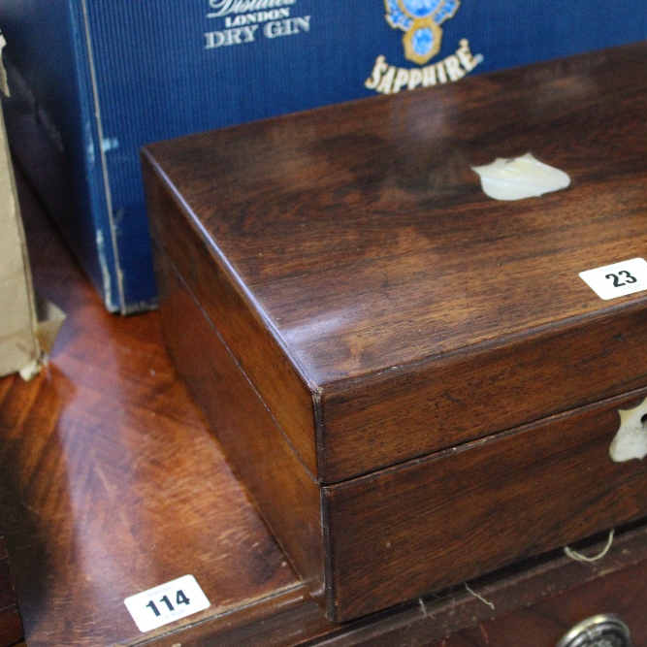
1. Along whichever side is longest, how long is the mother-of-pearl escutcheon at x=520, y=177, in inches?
Around 1.9 inches
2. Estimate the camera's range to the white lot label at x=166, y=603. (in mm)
Around 821 millimetres
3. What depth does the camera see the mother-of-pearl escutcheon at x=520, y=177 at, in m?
Around 0.885 metres
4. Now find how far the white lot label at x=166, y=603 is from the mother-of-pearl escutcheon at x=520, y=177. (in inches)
Around 10.3 inches
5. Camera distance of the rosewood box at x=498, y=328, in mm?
Around 780 millimetres
